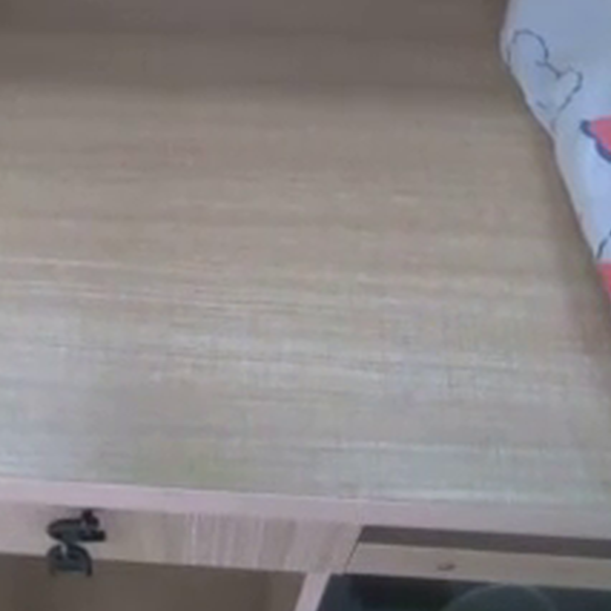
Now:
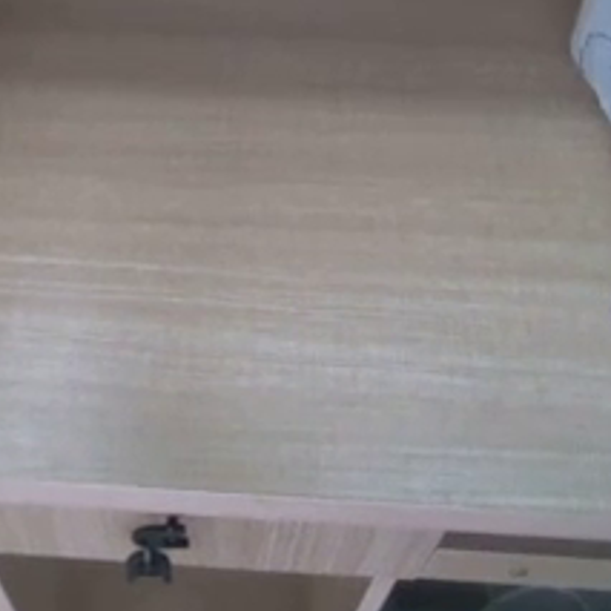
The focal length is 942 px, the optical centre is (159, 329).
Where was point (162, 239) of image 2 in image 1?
[83, 235]
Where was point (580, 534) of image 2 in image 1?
[487, 527]
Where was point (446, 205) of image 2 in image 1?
[368, 200]
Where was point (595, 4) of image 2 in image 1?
[522, 1]
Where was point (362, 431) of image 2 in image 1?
[272, 425]
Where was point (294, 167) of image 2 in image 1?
[219, 164]
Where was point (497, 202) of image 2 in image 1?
[420, 197]
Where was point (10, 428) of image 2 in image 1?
out of view
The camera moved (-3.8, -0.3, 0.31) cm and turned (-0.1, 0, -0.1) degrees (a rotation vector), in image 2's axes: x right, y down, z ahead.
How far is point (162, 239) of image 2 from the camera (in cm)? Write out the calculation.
Match in image 1: (83, 235)
Lens distortion: small
Corrected for the turn = (83, 235) rotated by (0.1, 0, 0.1) degrees = (83, 233)
Parallax in x = 83 - 162 = -79 px
Pixels from centre = 83 - 159 = -76 px
Depth = (focal length * move right - pixels from centre * move ahead) / parallax = (942 * (-3.8) - (-76) * 0.31) / (-79) = (-3579.6 - (-23.56)) / (-79) = -3556.04 / (-79) = 45.0 cm
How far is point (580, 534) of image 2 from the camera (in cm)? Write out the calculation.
Match in image 1: (487, 527)
Lens distortion: small
Corrected for the turn = (487, 527) rotated by (0.1, 0, 0.1) degrees = (487, 526)
Parallax in x = 487 - 580 = -93 px
Pixels from centre = 487 - 159 = 328 px
Depth = (focal length * move right - pixels from centre * move ahead) / parallax = (942 * (-3.8) - 328 * 0.31) / (-93) = (-3579.6 - 101.68) / (-93) = -3681.28 / (-93) = 39.6 cm
